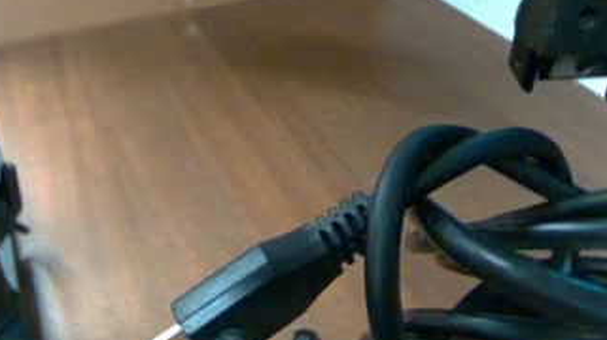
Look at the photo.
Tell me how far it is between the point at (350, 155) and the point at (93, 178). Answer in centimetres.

29.1 centimetres

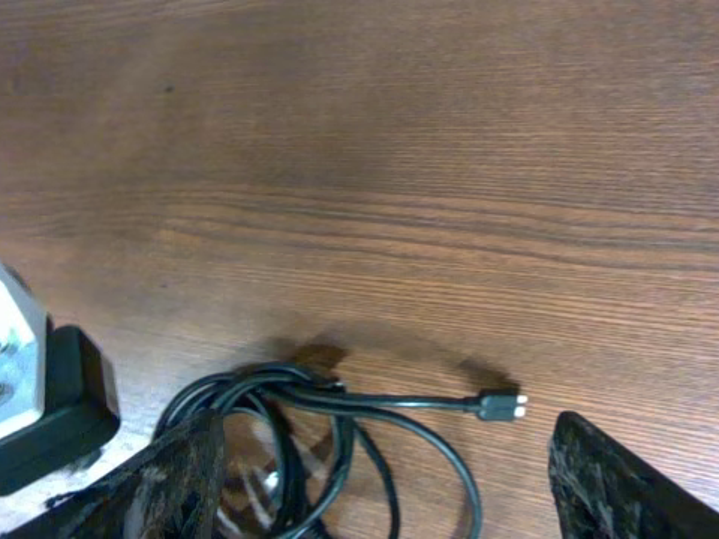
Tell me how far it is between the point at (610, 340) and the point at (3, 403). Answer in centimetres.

24.2 centimetres

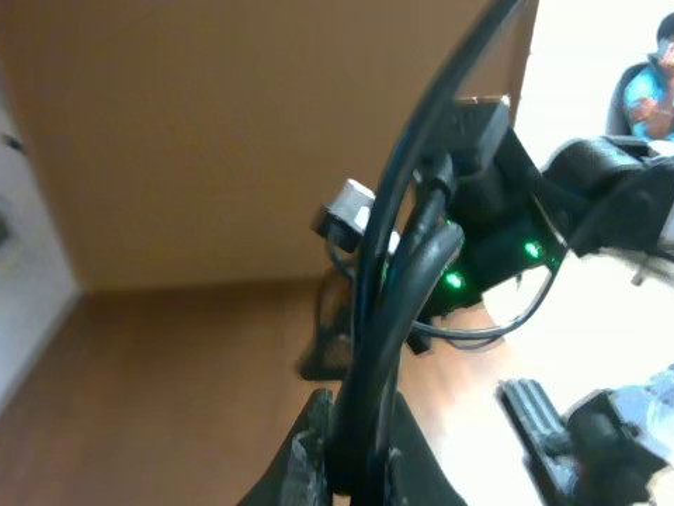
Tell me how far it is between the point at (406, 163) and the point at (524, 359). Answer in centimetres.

74.1 centimetres

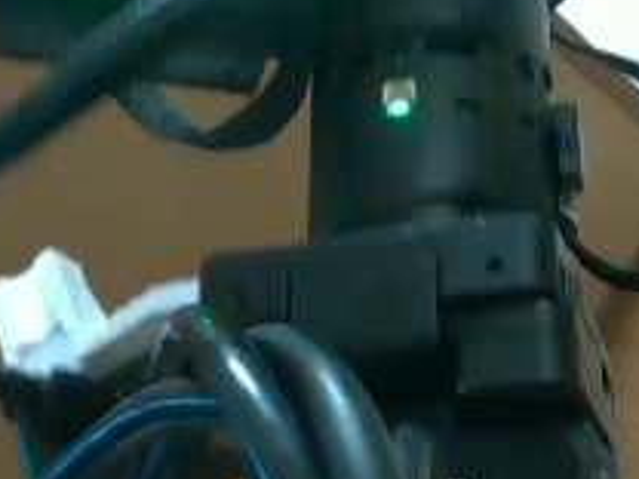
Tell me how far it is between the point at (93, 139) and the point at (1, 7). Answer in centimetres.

57.1 centimetres

